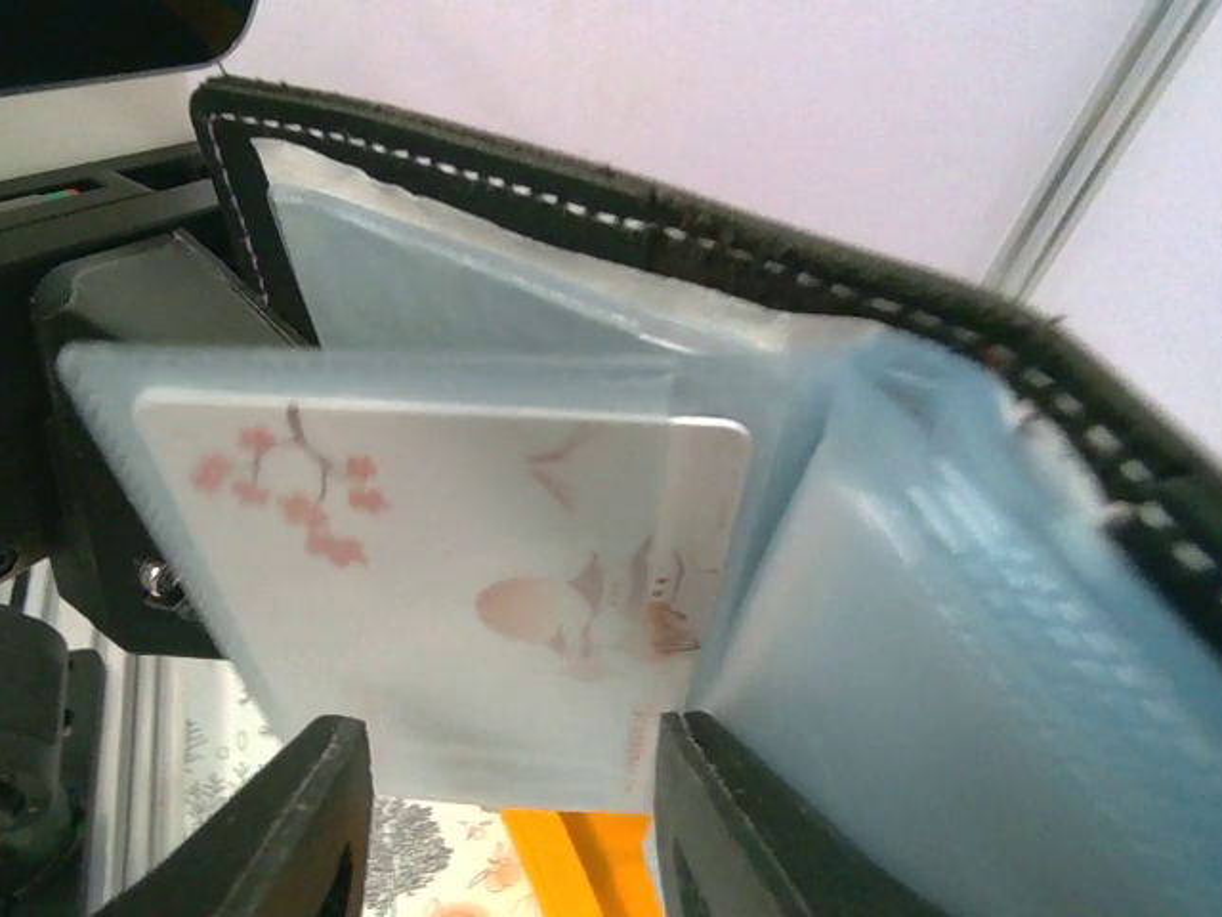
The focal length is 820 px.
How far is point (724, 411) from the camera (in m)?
0.072
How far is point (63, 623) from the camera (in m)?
0.470
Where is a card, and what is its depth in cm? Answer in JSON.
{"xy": [459, 564], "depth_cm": 8.9}
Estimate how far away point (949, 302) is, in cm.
6.1
